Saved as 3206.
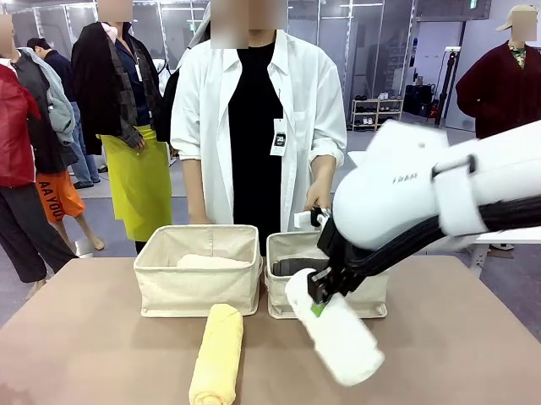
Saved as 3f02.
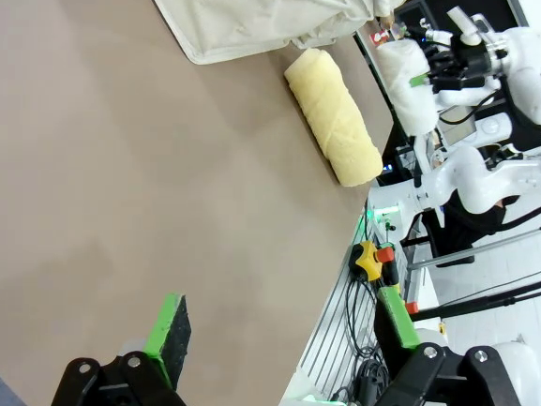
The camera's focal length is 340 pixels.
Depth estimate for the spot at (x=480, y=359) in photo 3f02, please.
The depth is 90 millimetres.
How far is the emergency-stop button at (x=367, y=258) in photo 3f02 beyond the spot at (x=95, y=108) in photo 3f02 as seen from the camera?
by 581 millimetres
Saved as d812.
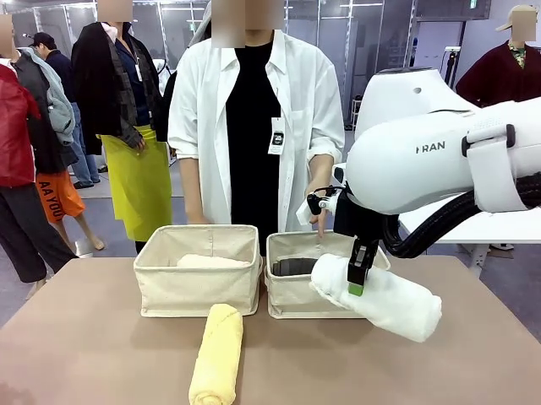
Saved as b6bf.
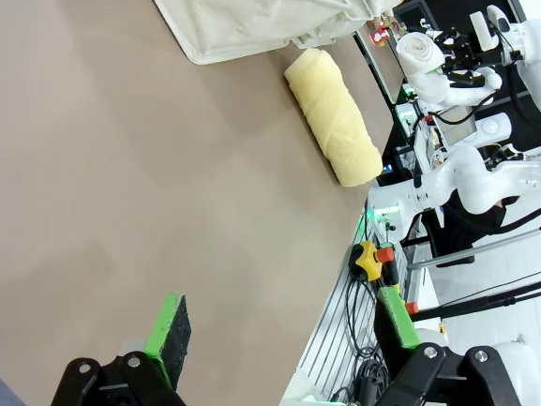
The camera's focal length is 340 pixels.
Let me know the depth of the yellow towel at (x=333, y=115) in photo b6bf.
The depth is 488 millimetres.
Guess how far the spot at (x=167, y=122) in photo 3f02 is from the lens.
About 289 millimetres.
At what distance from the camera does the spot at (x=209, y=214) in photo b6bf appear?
Roughly 301 millimetres.
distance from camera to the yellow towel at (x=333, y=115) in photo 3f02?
Close to 488 millimetres.
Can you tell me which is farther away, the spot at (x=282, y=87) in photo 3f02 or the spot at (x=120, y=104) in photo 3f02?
The spot at (x=282, y=87) in photo 3f02 is further.
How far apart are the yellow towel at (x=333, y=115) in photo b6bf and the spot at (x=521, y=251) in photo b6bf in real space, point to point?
Straight line: 2903 millimetres.
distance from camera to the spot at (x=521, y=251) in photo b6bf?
Estimated at 2399 millimetres.
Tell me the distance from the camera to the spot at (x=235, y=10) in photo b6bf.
Maybe 296 millimetres.
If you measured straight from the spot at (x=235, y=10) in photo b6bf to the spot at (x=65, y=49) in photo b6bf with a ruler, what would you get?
roughly 165 millimetres
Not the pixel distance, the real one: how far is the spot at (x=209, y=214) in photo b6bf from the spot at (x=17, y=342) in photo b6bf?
194 millimetres
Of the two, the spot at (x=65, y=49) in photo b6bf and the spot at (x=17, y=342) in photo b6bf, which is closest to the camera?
Closer: the spot at (x=17, y=342) in photo b6bf
